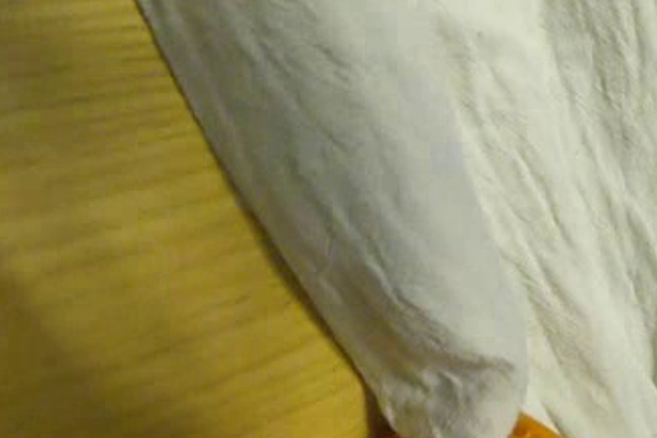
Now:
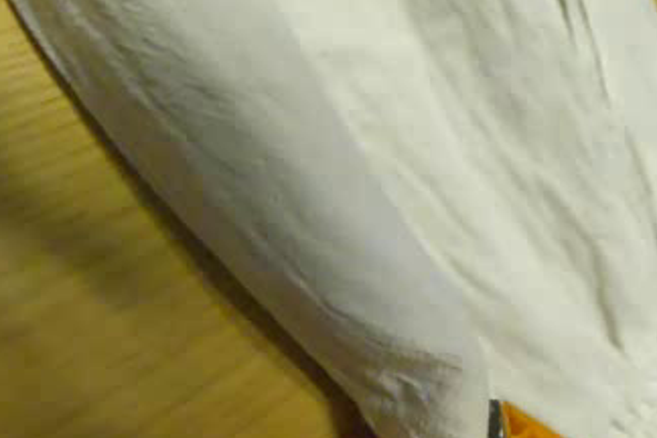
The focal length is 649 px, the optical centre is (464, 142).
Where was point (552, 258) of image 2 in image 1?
[619, 301]
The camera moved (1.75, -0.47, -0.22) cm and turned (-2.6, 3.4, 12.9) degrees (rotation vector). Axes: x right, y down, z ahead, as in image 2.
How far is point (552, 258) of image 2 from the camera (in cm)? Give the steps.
Same point in image 1: (619, 301)
Lens distortion: too large to triangulate
Depth ≈ 18.3 cm
